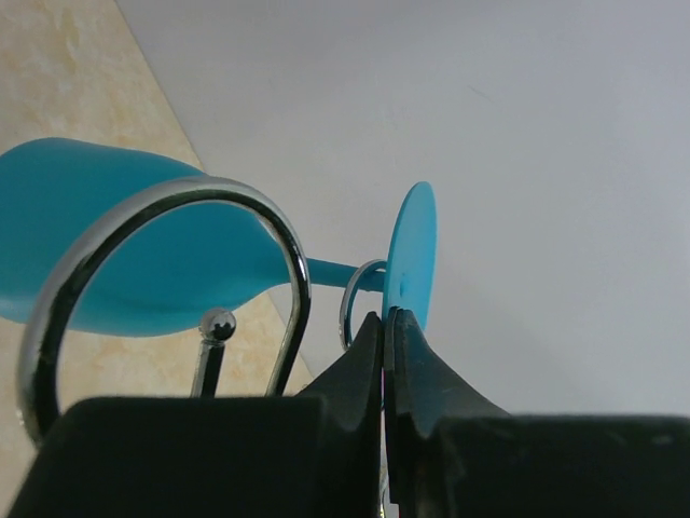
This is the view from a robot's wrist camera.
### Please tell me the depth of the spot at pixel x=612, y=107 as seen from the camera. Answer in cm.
That's 35.8 centimeters.

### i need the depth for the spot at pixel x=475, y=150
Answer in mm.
The depth is 432 millimeters.

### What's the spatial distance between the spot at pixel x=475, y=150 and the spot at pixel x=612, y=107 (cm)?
Roughly 12.1 centimeters.

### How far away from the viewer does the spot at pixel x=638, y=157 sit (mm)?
That's 379 millimeters.

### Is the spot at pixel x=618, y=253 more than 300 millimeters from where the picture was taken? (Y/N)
Y

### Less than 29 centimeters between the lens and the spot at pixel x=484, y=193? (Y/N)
N

